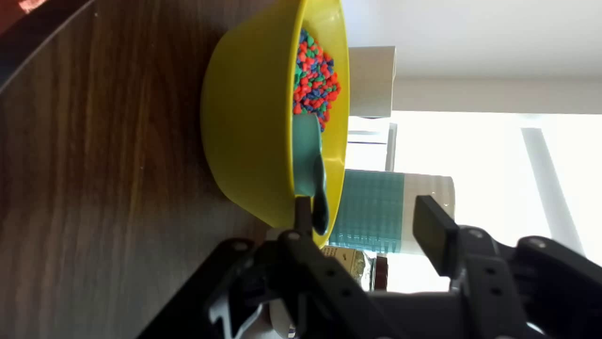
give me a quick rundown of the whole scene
A yellow bowl holding small red, blue and green pieces sits on a dark surface, with a blue-green spoon or ladle in it. Black gripper fingers reach in from the bottom of the frame. Behind the bowl are a teal and pale cylindrical container and a very bright background.

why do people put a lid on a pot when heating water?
A lid traps heat and steam, so the water boils faster.

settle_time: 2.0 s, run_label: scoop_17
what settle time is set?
The settle time is 2.0 s.

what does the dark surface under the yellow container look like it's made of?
Wood or wood-look laminate

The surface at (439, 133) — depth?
It's about 1.653 metres away.

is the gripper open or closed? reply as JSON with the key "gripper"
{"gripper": "open"}

